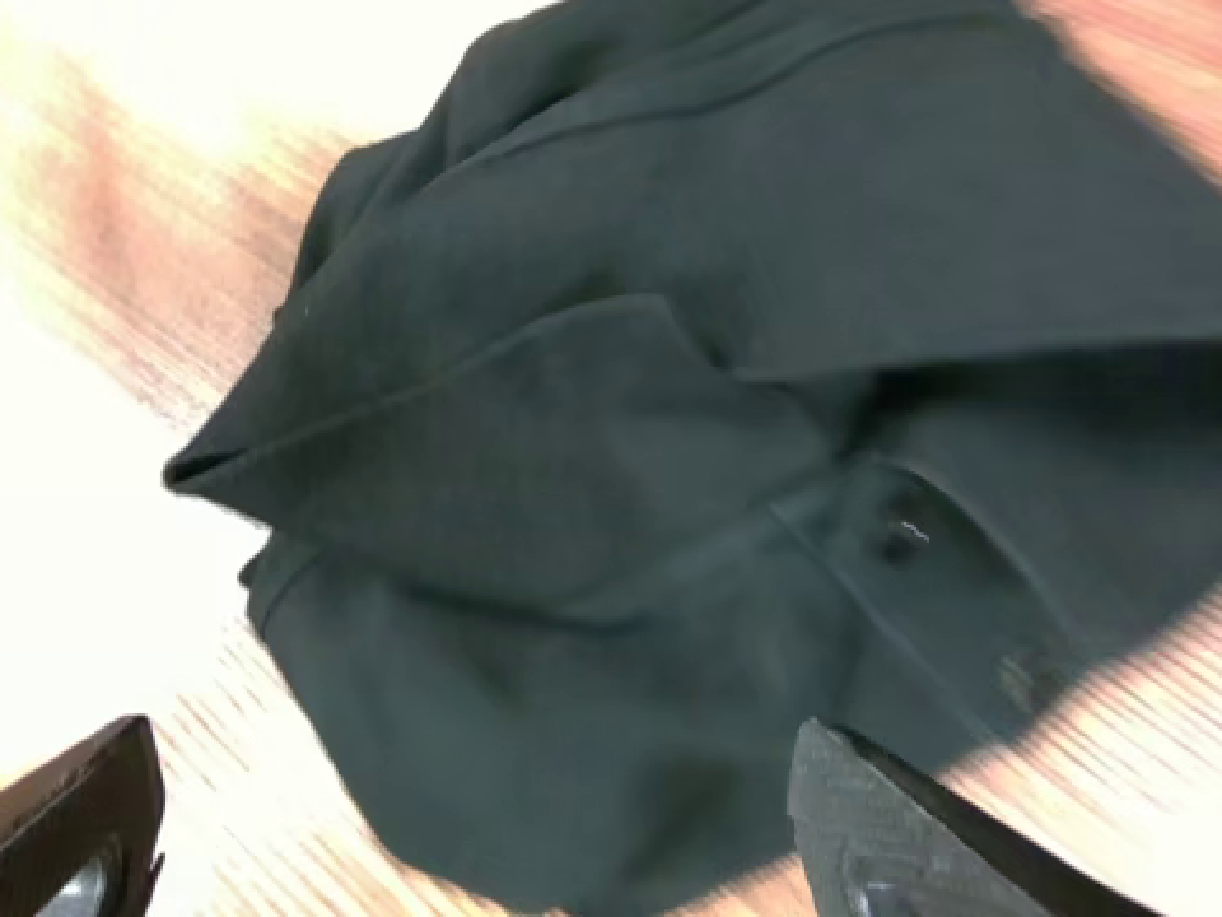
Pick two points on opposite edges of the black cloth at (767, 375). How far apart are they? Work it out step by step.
True size ≈ 26.5 cm
Opposite edges: (278, 664), (1164, 141)
Size in the image = √((1164 − 278)² + (664 − 141)²) = 1029 px
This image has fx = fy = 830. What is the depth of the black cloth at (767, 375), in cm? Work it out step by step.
Depth = focal length × true size / size in the image = 830 × 26.5 / 1029 = 21.4 cm
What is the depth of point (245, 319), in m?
0.27
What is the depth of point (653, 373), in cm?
20.9
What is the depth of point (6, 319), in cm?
30.9
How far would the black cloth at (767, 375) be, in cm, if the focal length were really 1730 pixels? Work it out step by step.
Depth = focal length × true size / size in the image = 1730 × 26.5 / 1029 = 44.6 cm
